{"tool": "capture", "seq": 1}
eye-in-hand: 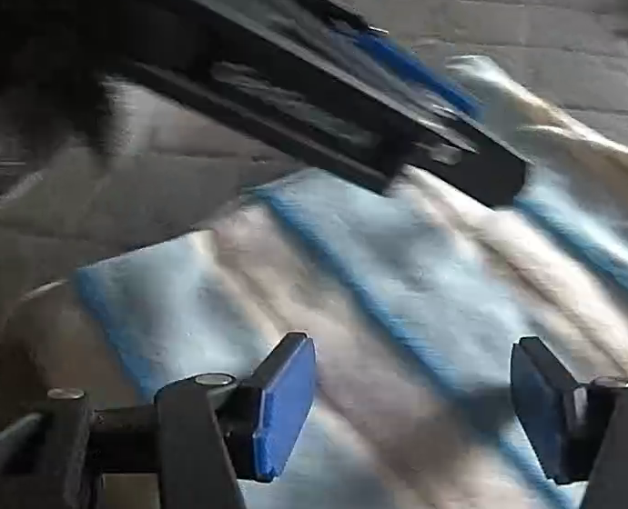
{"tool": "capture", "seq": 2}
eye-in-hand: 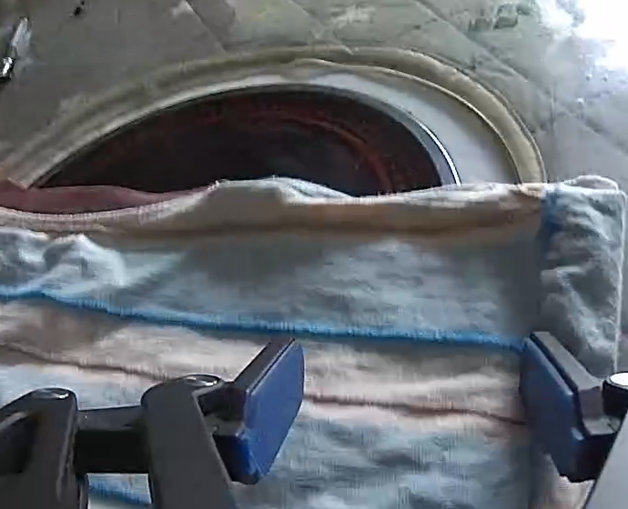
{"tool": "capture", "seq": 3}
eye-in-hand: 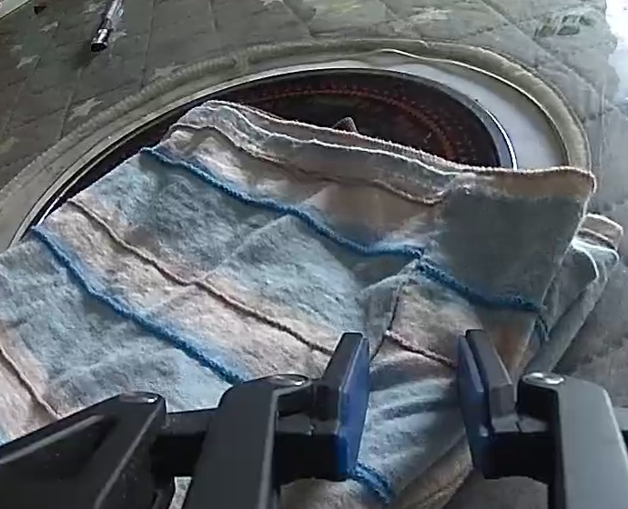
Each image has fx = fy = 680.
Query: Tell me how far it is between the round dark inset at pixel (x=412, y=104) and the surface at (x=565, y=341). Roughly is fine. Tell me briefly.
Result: Around 19 centimeters, point to point.
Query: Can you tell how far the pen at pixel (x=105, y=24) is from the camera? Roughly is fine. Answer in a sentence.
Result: That's 54 centimeters.
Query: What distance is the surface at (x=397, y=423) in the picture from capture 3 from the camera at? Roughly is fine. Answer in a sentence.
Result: I'd say 14 centimeters.
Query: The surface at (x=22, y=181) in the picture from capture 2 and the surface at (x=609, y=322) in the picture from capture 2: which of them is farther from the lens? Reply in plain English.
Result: Looks like the surface at (x=22, y=181) in the picture from capture 2.
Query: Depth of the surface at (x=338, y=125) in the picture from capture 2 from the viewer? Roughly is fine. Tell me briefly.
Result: Approximately 30 centimeters.
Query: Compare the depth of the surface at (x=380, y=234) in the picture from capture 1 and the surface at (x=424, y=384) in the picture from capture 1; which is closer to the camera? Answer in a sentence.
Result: The surface at (x=424, y=384) in the picture from capture 1 is in front.
